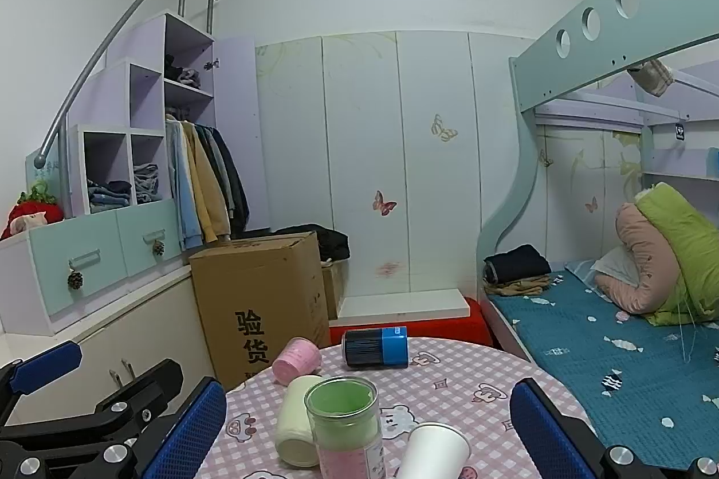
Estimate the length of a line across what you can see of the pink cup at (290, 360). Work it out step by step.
Real span ≈ 8.7 cm
Endpoints: (272, 370), (317, 347)
Span in pixels = √((317 − 272)² + (370 − 347)²) = 51 px
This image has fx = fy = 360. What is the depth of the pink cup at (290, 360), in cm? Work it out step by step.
Distance = focal length × real span ÷ span in pixels = 360 × 8.7 ÷ 51 = 61.4 cm
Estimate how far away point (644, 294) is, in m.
1.14
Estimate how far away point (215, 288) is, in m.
1.24
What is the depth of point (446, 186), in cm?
179.1
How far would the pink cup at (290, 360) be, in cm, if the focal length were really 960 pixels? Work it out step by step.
Distance = focal length × real span ÷ span in pixels = 960 × 8.7 ÷ 51 = 163.8 cm
